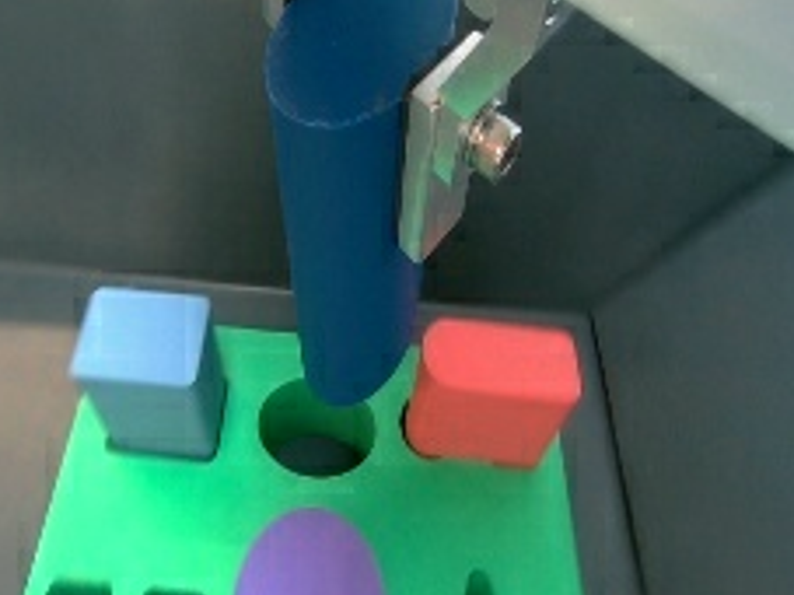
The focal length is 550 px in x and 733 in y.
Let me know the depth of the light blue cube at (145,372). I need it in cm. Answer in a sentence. Seen from the camera, the light blue cube at (145,372) lies at a depth of 21.1 centimeters.
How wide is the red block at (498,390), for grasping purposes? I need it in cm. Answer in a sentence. The real-world width of the red block at (498,390) is close to 6.1 centimeters.
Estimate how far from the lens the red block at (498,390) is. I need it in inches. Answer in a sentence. The distance between the lens and the red block at (498,390) is 8.5 inches.
